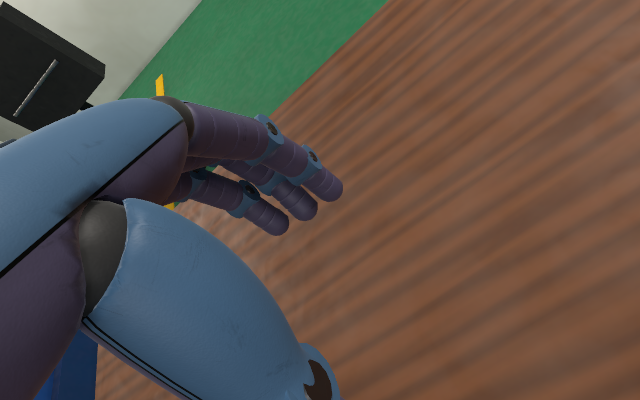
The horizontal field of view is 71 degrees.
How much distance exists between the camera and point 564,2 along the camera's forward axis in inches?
13.20

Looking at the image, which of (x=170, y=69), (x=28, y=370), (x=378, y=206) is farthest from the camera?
(x=170, y=69)

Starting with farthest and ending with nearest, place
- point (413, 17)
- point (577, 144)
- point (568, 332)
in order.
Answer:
1. point (413, 17)
2. point (577, 144)
3. point (568, 332)

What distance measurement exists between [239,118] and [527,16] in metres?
0.29

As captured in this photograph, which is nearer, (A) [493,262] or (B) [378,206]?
(A) [493,262]

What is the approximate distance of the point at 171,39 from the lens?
11.580 ft

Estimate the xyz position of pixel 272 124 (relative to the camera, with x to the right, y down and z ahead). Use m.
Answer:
(-0.020, -0.032, 0.189)

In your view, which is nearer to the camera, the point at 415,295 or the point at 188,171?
the point at 188,171

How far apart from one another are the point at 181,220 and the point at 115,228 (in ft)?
0.04

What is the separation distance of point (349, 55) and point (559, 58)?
0.22 meters

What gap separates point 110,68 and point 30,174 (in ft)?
13.19

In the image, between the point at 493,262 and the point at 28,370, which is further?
the point at 493,262

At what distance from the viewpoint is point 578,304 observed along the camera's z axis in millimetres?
251

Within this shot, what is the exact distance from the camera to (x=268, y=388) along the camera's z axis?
94mm

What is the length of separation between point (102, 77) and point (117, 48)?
179.9cm

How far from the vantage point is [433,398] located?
28.1cm

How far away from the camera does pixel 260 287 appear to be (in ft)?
0.32

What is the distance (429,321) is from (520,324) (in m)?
0.06

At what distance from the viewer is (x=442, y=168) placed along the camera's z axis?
34.6cm

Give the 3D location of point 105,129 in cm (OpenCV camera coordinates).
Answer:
(-4.7, -1.5, 9.8)

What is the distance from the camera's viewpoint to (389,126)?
40.1 cm

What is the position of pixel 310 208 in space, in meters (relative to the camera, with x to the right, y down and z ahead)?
(-0.005, 0.004, 0.226)

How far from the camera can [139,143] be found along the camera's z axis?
102mm
